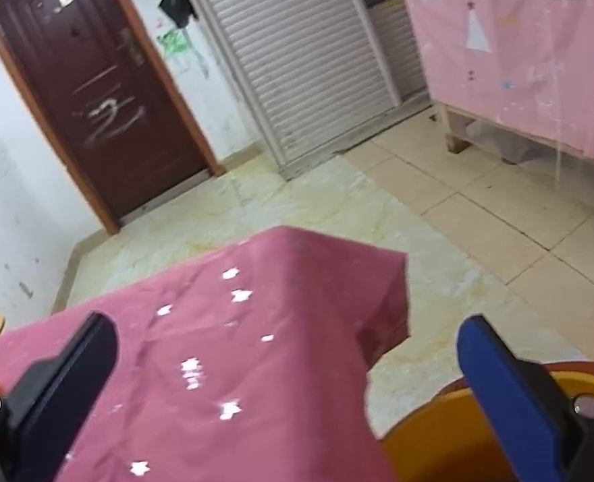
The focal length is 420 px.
Q: what depth is the spot at (x=160, y=61) at
A) 1.05 m B) 2.26 m
A: B
Q: is the spot at (x=590, y=256) behind the bin @ (x=422, y=464) depth-wise
A) Yes B) No
A: A
Q: Which of these two is further from the camera: the spot at (x=44, y=36), the spot at (x=444, y=178)?
A) the spot at (x=44, y=36) B) the spot at (x=444, y=178)
A: A
Q: how far away is the spot at (x=304, y=74) from the camera in this shot
A) 1.95 m B) 1.15 m
A: A
Q: please estimate depth for the spot at (x=487, y=476)
A) 0.14 m B) 0.33 m C) 0.22 m D) 0.51 m
A: B
Q: the camera and the spot at (x=233, y=462) more than 0.08 m apart?
A) Yes B) No
A: A
Q: Next, the distance between the bin @ (x=422, y=464) and the spot at (x=444, y=178).
A) 1.48 m B) 0.90 m
A: A
Q: Now find how far the spot at (x=160, y=61) is from the spot at (x=304, y=74).
A) 0.95 m B) 0.26 m C) 0.50 m
A: A
